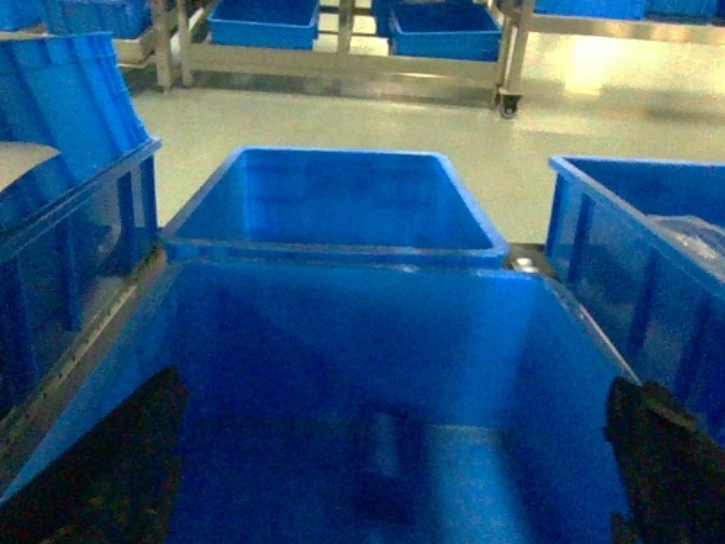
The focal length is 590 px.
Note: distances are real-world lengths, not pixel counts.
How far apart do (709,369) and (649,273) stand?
0.424 ft

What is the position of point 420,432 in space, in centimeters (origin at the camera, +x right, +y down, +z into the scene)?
(5.2, 14.5, 53.5)

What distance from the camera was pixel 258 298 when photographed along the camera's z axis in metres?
0.497

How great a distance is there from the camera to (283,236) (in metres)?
0.942

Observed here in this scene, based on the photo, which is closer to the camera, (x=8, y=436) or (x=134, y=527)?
(x=134, y=527)

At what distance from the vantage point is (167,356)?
0.436m

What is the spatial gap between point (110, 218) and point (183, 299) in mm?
333

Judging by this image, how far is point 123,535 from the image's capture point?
0.247 ft

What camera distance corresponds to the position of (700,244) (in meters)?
0.676

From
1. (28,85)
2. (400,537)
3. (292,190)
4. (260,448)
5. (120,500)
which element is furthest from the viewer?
(292,190)

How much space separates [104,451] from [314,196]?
85.7 centimetres

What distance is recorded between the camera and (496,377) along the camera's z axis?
1.710 feet

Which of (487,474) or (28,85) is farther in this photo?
(28,85)

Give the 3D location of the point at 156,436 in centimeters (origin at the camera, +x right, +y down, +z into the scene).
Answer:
(-3.0, 2.4, 8.6)

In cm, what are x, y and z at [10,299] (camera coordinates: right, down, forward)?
(-30.6, 2.4, 50.5)

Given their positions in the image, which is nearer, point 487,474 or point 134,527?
point 134,527

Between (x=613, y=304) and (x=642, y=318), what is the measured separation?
0.082 meters

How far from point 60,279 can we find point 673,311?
0.618m

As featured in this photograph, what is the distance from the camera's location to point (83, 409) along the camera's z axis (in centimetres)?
30.7

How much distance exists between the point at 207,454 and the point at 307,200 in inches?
19.87

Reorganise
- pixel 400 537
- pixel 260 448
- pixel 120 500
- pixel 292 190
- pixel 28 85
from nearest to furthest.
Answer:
1. pixel 120 500
2. pixel 400 537
3. pixel 260 448
4. pixel 28 85
5. pixel 292 190

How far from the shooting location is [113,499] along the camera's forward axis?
7.3cm

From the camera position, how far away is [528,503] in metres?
0.467
